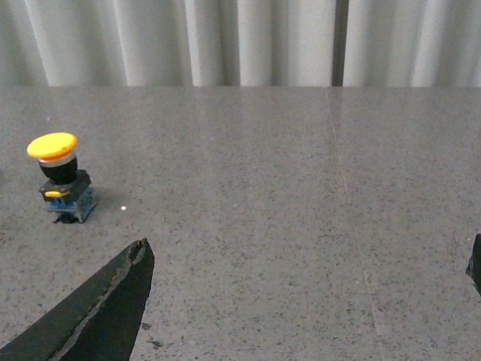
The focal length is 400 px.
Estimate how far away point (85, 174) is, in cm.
36.1
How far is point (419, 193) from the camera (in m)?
0.400
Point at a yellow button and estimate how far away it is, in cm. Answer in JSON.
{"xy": [51, 146], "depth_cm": 33.0}
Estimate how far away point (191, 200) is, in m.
0.394
